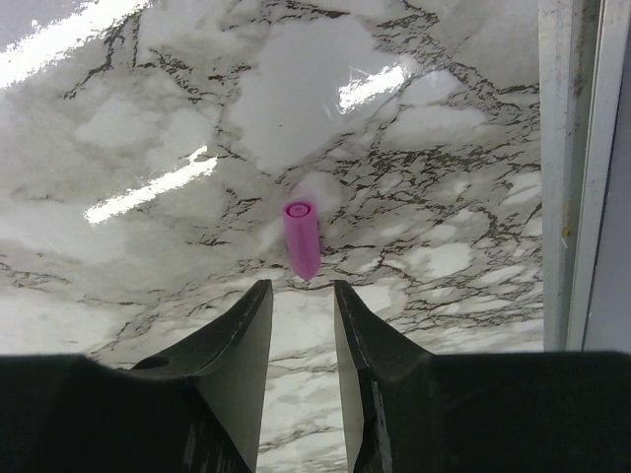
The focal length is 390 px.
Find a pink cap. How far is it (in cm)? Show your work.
Pixel: (302, 237)
Edges: (287, 242), (319, 239)
Span in the image = sqrt((319 - 287)**2 + (242 - 239)**2) = 32 px
Real span ~ 1.3 cm
Depth = focal length * real span / span in the image = 390 * 1.3 / 32 = 15.8 cm
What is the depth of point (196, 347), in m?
0.08
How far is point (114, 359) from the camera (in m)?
0.20
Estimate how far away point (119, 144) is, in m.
0.12
